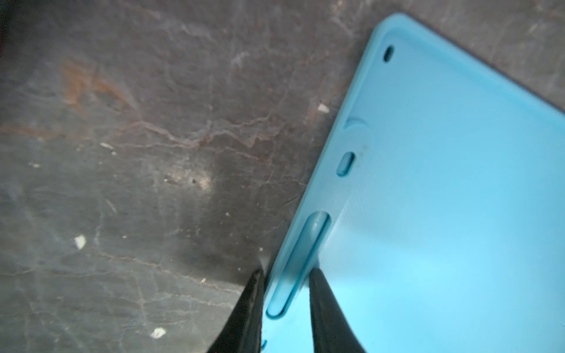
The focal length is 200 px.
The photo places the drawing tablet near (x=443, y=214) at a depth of 85 millimeters.
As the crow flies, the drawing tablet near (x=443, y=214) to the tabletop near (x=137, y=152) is 122 millimeters.
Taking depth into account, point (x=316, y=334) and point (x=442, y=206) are 70 millimeters apart.
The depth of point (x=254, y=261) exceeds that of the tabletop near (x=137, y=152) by 20 millimeters.
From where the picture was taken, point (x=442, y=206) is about 84 millimeters away.
